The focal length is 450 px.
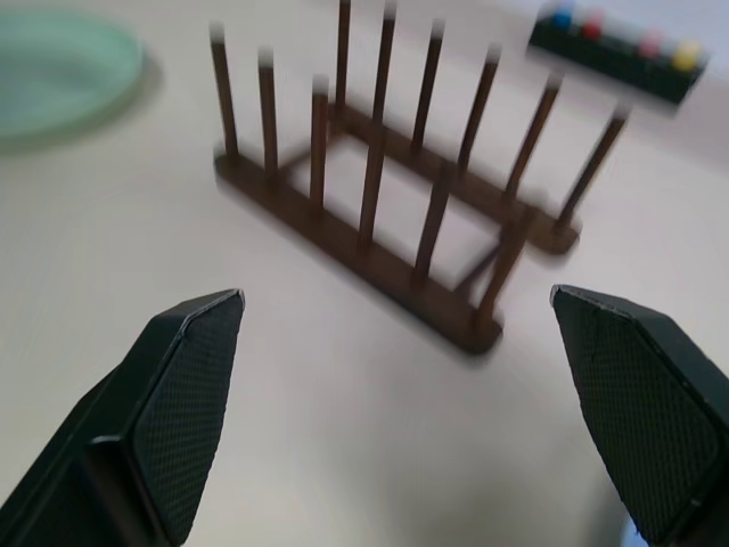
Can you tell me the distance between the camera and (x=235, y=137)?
0.283 meters

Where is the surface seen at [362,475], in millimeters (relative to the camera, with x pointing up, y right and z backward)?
(-86, 2, -187)

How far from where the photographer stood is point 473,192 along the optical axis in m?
0.309

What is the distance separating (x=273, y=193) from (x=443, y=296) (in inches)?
5.01

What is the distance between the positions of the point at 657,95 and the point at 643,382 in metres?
0.489

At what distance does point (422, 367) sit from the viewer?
22.6 cm

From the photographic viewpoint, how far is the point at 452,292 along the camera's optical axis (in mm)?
241

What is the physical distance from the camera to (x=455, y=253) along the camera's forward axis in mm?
279

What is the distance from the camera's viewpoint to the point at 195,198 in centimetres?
29.5

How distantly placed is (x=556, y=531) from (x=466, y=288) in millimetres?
121

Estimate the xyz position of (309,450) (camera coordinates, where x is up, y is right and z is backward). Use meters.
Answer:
(-0.077, -0.021, -0.192)

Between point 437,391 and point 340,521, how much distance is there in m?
0.074

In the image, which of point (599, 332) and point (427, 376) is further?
point (427, 376)

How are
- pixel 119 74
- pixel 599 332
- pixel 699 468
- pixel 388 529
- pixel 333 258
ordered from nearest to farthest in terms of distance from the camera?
pixel 699 468, pixel 599 332, pixel 388 529, pixel 333 258, pixel 119 74

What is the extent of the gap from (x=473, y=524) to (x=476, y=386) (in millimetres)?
63

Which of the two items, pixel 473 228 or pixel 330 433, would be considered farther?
pixel 473 228

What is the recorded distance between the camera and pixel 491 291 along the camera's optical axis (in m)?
0.214

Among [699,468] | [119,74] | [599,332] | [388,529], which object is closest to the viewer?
[699,468]

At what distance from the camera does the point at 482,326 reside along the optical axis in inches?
9.00

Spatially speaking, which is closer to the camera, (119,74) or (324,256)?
(324,256)

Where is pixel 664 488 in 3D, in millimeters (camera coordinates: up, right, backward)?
(-33, 46, -66)

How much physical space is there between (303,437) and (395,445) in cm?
4.1

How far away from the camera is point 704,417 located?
0.059m
